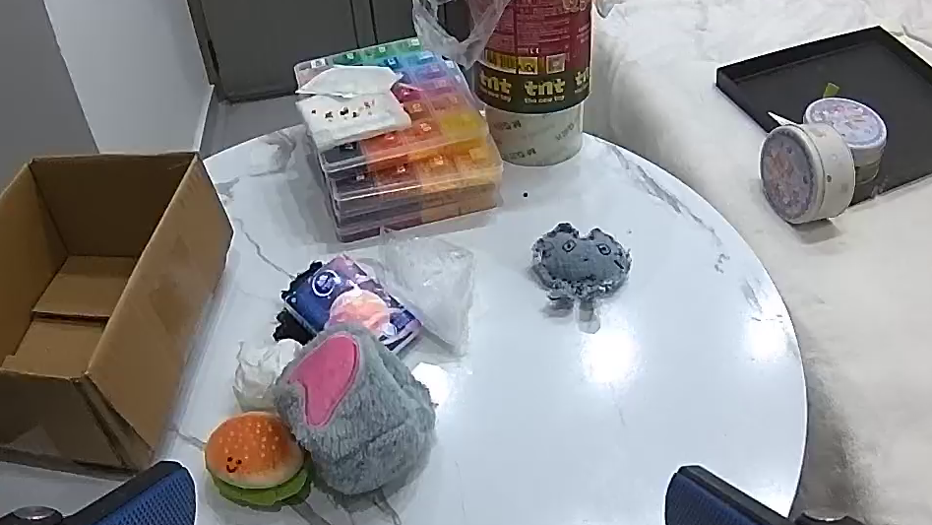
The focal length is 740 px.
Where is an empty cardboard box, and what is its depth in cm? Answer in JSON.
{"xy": [74, 302], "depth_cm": 52.0}
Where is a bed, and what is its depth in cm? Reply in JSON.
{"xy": [884, 348], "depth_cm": 74.2}
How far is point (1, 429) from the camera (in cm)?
39.4
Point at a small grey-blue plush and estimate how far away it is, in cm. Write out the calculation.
Pixel: (578, 260)
Edge pixels: (534, 244), (614, 294)
Apparent size = sqrt((614 - 534)^2 + (294 - 244)^2) = 94 px
Actual size: about 6.6 cm
Distance from the camera = focal length * actual size / apparent size = 740 * 6.6 / 94 = 52.0 cm
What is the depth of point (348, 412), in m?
0.361
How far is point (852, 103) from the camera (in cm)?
97.4
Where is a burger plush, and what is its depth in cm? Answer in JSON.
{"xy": [256, 460], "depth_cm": 38.5}
